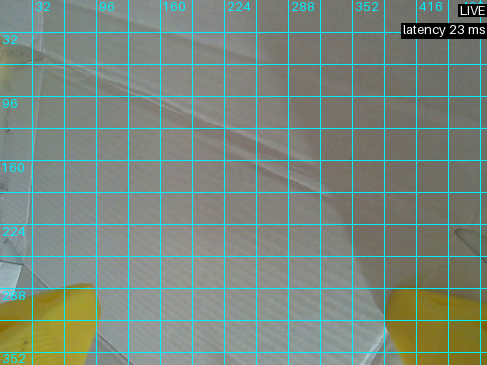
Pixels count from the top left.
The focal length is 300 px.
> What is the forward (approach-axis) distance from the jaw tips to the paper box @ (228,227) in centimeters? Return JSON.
{"estimate_cm": 2.9}
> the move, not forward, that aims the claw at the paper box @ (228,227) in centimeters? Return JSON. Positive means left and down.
{"left_cm": 0.7, "down_cm": -0.8}
